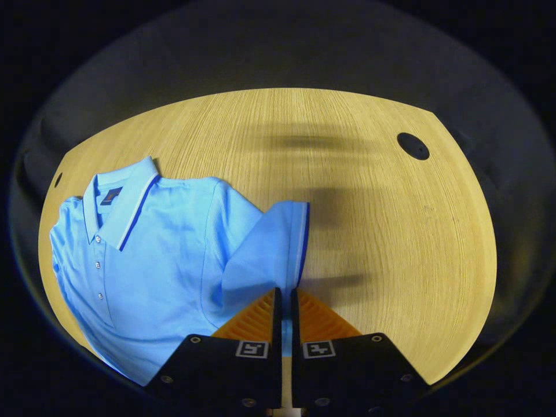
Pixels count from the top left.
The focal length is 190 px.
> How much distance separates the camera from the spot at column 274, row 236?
About 14.3 centimeters
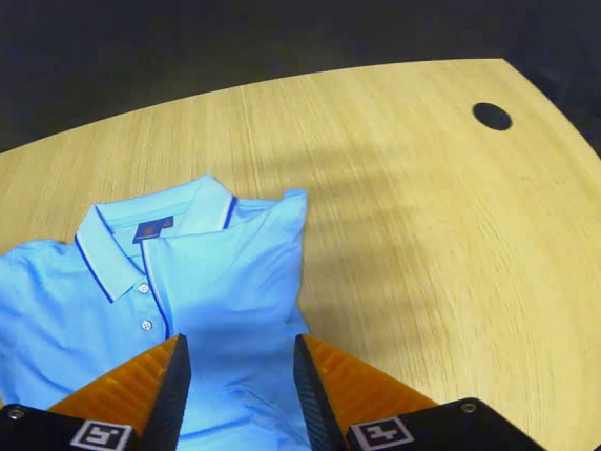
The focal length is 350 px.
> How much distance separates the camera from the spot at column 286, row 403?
About 20.3 centimeters
